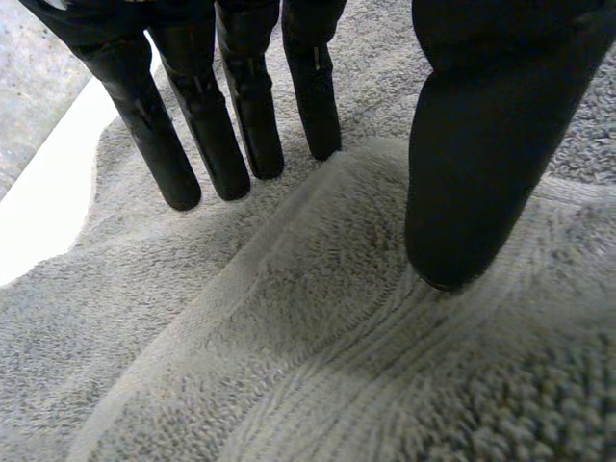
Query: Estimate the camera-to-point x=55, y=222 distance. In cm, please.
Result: 40.0 cm
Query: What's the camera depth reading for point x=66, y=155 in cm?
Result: 47.5 cm
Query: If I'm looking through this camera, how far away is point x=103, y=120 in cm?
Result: 48.2 cm
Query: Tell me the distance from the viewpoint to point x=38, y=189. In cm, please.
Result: 45.8 cm
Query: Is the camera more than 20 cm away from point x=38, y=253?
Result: Yes
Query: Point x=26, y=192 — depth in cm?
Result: 46.9 cm
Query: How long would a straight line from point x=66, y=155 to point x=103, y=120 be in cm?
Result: 6.3 cm
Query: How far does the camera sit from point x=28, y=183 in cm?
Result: 48.0 cm
